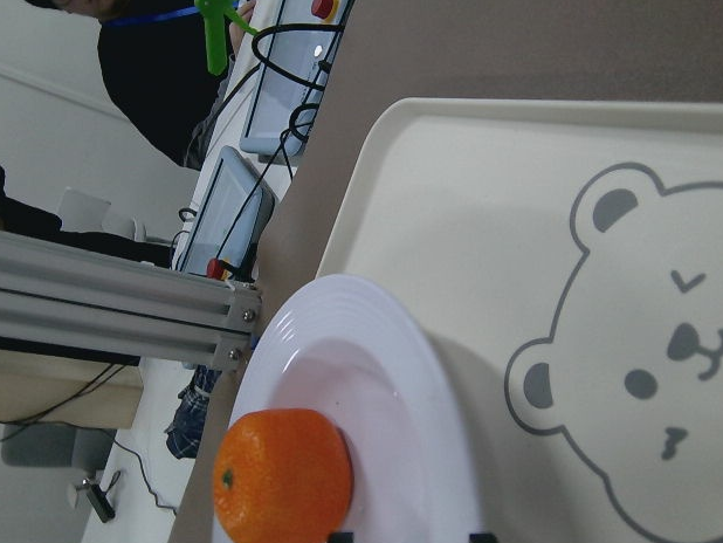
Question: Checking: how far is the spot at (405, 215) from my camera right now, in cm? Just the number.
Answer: 29.8

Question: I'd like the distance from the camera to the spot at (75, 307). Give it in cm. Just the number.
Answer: 36.1

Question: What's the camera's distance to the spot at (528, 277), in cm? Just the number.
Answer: 21.9

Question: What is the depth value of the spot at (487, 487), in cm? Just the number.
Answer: 21.2

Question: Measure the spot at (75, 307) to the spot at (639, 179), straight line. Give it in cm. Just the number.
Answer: 34.0

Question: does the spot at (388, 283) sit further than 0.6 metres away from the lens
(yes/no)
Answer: No.

